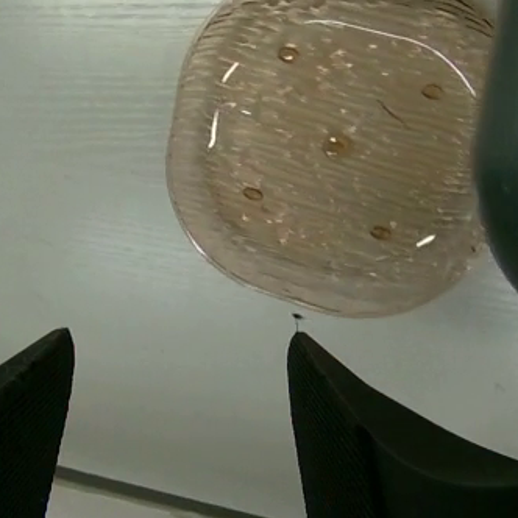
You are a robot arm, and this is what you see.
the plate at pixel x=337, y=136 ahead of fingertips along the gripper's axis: 13.1 centimeters
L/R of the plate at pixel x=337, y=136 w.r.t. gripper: right
